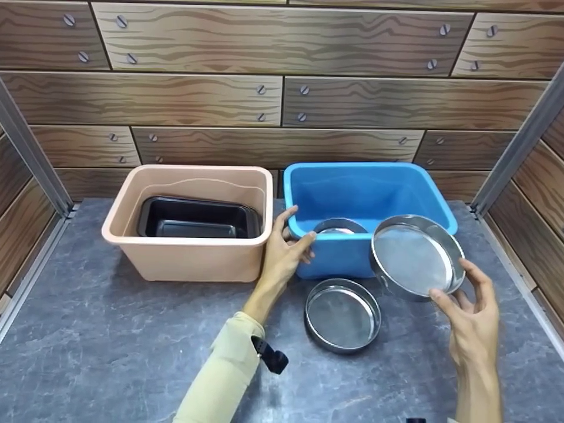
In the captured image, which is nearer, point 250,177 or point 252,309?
point 252,309

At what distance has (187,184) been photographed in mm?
752

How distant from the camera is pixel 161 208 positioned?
2.466ft

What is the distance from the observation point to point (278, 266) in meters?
0.54

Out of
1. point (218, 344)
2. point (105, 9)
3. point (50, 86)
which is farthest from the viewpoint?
point (50, 86)

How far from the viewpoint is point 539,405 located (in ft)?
1.94

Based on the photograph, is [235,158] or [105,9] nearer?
[105,9]

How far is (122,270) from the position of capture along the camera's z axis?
2.409 ft

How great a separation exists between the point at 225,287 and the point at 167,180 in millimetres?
282

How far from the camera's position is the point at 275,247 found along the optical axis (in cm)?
56.5

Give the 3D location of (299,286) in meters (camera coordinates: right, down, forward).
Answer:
(0.039, 0.168, 0.721)

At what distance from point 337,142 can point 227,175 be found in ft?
0.93

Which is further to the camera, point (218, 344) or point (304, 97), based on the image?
point (304, 97)

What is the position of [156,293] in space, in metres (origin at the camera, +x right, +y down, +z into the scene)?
(-0.275, 0.179, 0.698)

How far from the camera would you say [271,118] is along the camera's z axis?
2.406ft

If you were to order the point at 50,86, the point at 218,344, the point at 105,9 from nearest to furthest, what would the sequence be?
the point at 218,344
the point at 105,9
the point at 50,86

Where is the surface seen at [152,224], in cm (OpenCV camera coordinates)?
(-29.4, 2.9, 71.9)

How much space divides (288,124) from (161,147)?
0.32m

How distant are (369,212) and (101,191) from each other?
73.8 centimetres

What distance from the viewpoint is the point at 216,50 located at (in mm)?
623

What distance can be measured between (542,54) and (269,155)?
0.62 m

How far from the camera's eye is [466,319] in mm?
453

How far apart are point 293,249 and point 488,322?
11.80 inches
